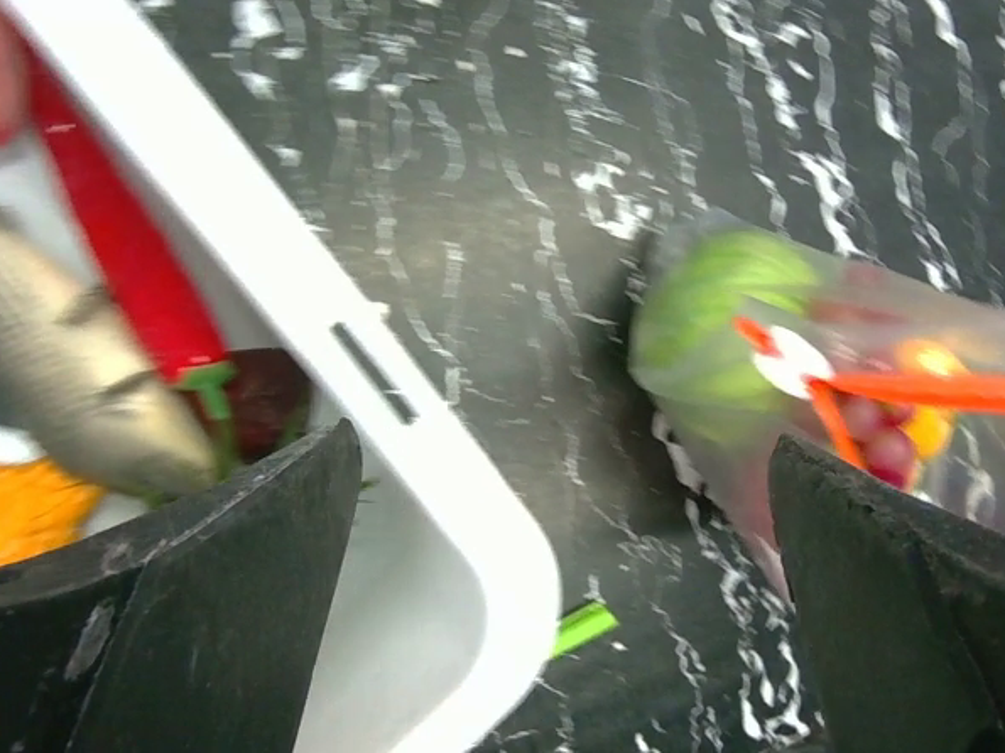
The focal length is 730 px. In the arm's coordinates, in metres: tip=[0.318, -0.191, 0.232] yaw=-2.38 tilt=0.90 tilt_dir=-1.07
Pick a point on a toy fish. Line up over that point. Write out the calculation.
Toy fish: pixel (68, 365)
Where the gripper would land: (429, 385)
Offset right in the picture ~ -0.142 m
Offset up in the picture ~ 0.011 m
Picture right, in the arm's axes = (cos(yaw), sin(yaw)) = (cos(-2.38), sin(-2.38)) = (-0.724, -0.690)
Picture up, in the arm's axes = (-sin(yaw), cos(yaw)) = (0.690, -0.724)
Move = offset right * picture right + offset up * picture up = -0.142 * (-0.724, -0.690) + 0.011 * (0.690, -0.724) = (0.110, 0.090) m
New position = tip + move = (0.318, -0.191) + (0.110, 0.090) = (0.428, -0.101) m
Length of the move = sqrt(0.110**2 + 0.090**2) = 0.142 m
Lined up already (within 0.02 m)? 0.142 >= 0.02, so no
